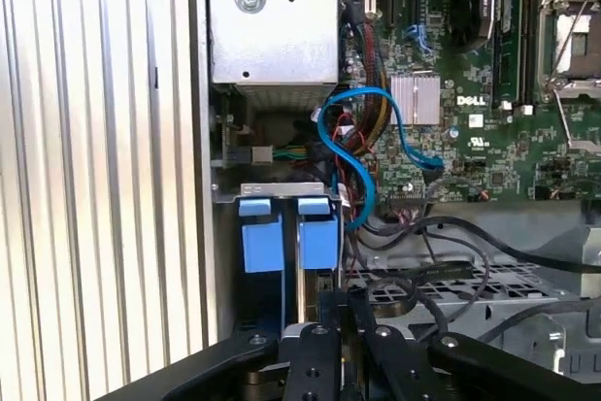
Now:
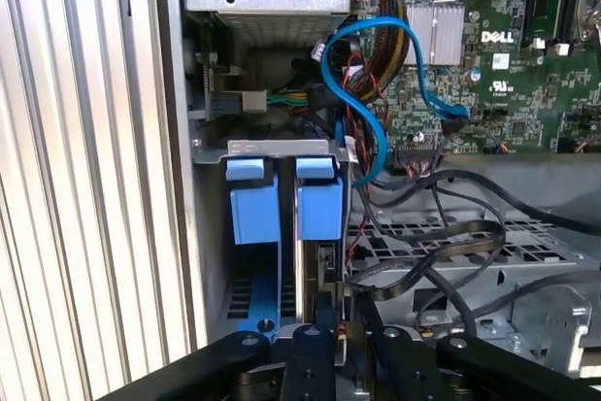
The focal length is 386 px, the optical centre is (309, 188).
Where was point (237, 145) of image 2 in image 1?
[248, 187]
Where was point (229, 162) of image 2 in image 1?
[241, 201]
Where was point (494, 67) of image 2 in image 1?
[470, 126]
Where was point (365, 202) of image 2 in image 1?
[360, 249]
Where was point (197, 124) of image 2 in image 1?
[216, 172]
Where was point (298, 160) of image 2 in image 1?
[299, 200]
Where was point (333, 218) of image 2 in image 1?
[330, 249]
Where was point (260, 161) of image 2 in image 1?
[267, 200]
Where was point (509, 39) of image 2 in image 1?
[481, 102]
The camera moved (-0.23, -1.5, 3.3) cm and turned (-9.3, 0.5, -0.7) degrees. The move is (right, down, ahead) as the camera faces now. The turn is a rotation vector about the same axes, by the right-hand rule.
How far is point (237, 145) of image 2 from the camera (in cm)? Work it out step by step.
In image 1: (248, 187)
Lens distortion: small
With the camera's turn undone = (248, 187) rotated by (9.3, -0.5, 0.7) degrees = (244, 123)
Parallax in y = 123 - 145 = -22 px
Pixels from centre = 123 - 188 = -65 px
Depth = (focal length × move down - pixels from centre × move ahead) / parallax = (386 × (-1.5) - (-65) × 3.3) / (-22) = (-579 - (-214.5)) / (-22) = -364.5 / (-22) = 16.6 cm
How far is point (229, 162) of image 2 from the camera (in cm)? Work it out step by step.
In image 1: (241, 201)
Lens distortion: small
With the camera's turn undone = (241, 201) rotated by (9.3, -0.5, 0.7) degrees = (237, 137)
Parallax in y = 137 - 162 = -25 px
Pixels from centre = 137 - 188 = -51 px
Depth = (focal length × move down - pixels from centre × move ahead) / parallax = (386 × (-1.5) - (-51) × 3.3) / (-25) = (-579 - (-168.3)) / (-25) = -410.7 / (-25) = 16.4 cm
